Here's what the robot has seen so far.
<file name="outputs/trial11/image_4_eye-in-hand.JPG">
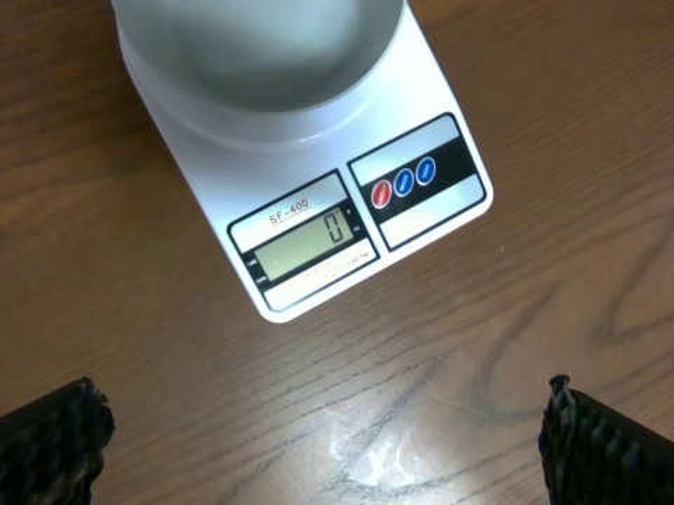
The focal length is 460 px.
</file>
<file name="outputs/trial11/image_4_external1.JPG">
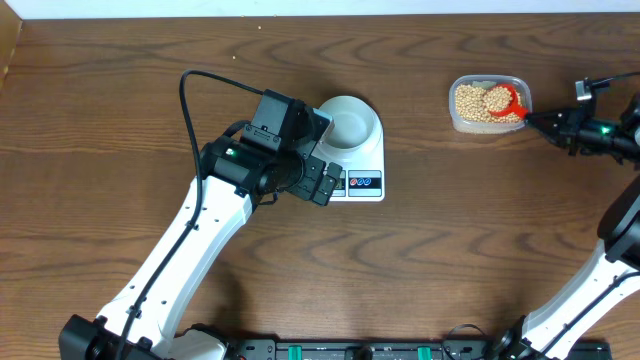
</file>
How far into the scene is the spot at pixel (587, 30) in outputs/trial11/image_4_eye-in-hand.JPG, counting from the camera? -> about 11.6 inches
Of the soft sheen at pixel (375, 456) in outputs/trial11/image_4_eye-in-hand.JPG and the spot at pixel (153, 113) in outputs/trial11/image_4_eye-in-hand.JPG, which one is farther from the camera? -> the soft sheen at pixel (375, 456) in outputs/trial11/image_4_eye-in-hand.JPG
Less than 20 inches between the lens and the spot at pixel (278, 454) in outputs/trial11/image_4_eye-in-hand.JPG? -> yes
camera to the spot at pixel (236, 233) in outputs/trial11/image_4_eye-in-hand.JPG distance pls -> about 9.4 inches
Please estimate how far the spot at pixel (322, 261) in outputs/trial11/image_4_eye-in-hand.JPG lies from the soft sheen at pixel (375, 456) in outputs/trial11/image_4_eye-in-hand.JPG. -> about 4.8 inches
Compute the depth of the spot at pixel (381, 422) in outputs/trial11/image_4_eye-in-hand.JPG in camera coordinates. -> about 10.7 inches
